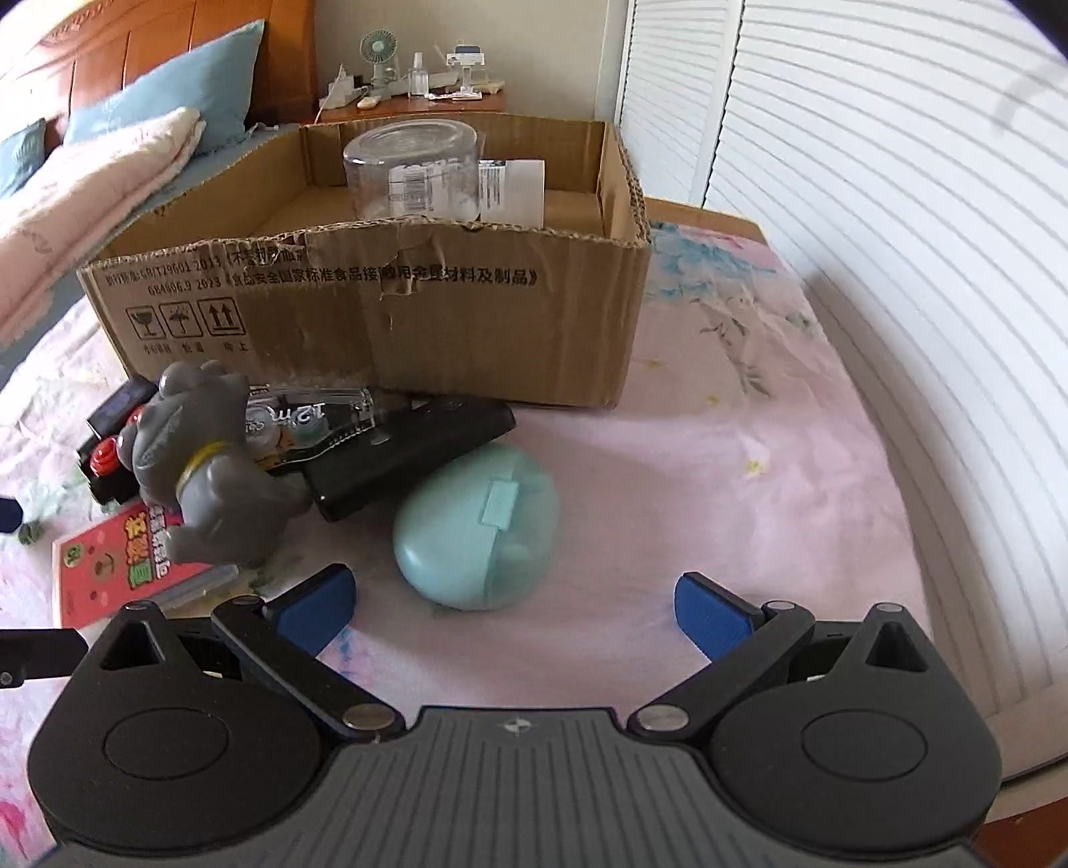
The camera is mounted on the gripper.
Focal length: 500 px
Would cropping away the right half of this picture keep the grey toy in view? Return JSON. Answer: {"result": "yes"}
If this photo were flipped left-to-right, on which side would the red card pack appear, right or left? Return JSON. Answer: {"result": "right"}
